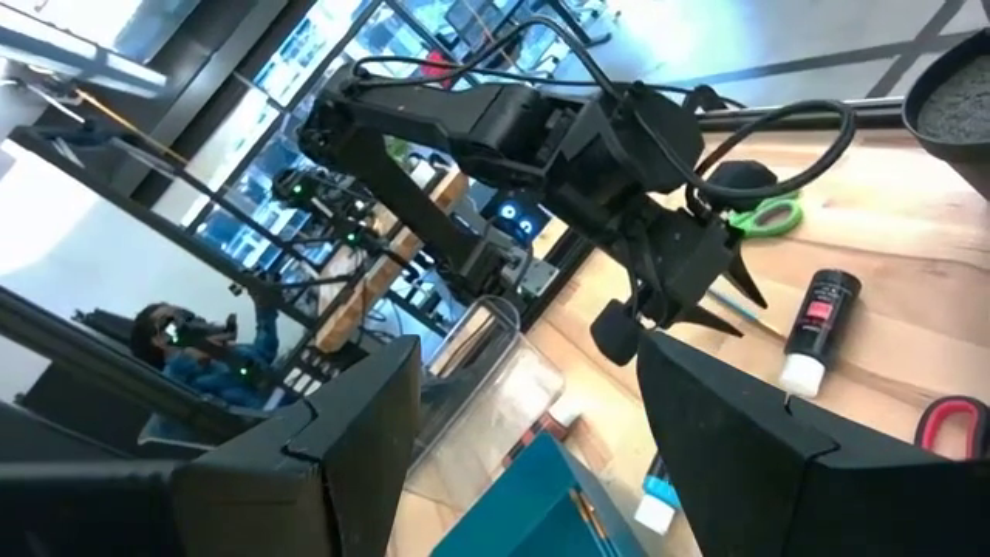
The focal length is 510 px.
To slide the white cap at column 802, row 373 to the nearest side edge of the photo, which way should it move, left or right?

right

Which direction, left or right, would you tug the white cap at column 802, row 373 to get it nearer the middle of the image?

left

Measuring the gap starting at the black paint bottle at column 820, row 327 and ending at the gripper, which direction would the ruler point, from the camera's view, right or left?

left

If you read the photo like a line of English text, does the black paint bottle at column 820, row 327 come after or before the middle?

after

